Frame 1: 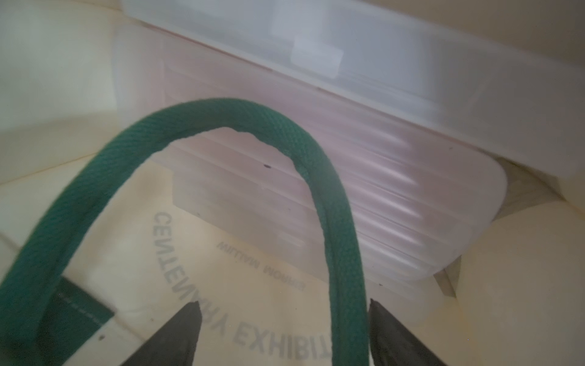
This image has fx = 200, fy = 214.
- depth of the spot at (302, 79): 93mm
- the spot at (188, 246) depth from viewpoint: 160mm
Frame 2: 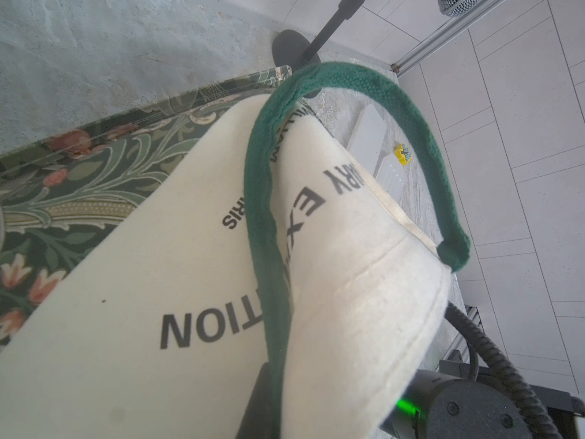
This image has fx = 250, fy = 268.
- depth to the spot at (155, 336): 119mm
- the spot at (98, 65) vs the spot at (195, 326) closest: the spot at (195, 326)
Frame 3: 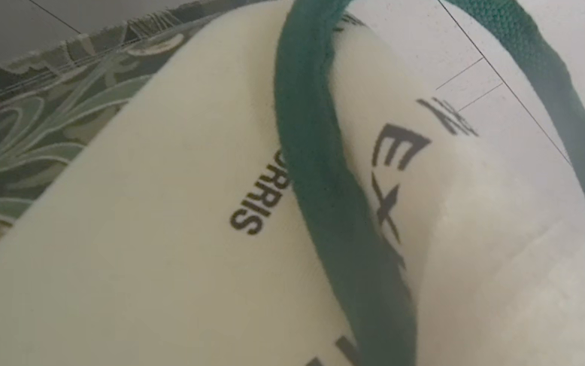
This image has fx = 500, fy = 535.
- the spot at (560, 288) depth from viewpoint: 71mm
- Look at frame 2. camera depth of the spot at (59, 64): 236mm
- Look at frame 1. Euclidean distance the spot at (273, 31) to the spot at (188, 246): 146mm
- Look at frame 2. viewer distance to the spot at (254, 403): 70mm
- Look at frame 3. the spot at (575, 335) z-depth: 66mm
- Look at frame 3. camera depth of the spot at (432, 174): 99mm
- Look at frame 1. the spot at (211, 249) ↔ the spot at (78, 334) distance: 81mm
